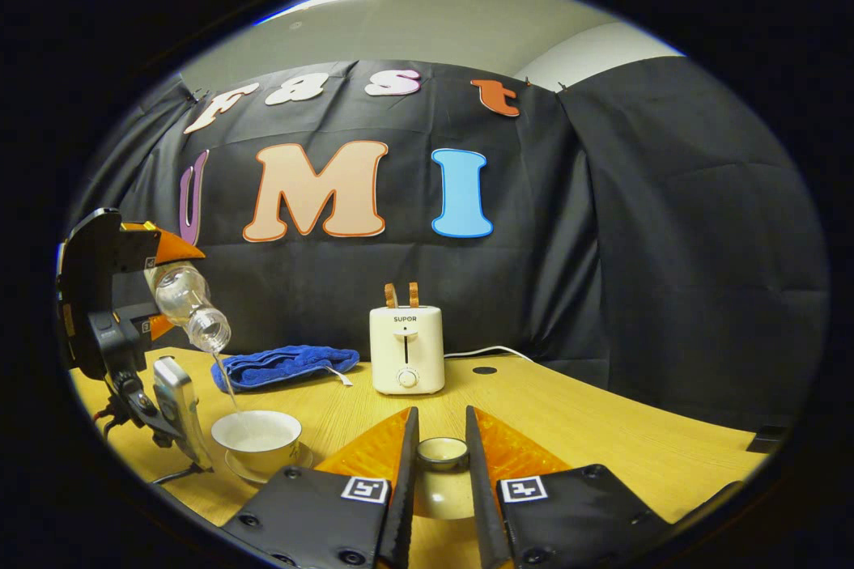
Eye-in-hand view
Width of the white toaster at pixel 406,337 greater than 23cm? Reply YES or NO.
NO.

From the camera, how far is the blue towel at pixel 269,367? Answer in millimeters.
Around 445mm.

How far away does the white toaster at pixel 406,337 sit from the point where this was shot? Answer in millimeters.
Around 432mm.

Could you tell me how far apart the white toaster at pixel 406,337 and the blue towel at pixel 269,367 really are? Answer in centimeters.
Around 32.1cm.

